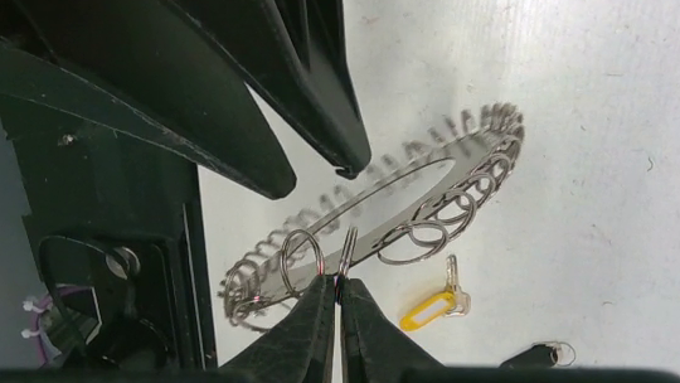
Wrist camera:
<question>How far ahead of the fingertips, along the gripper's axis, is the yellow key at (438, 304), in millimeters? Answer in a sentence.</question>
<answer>Measured along the approach axis, the fingertips are short of the yellow key at (438, 304) by 115 millimeters.</answer>
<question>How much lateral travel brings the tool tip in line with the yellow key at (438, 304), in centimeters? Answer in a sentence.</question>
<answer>To line the gripper up with the yellow key at (438, 304), it needs to move 7.2 centimeters right.</answer>
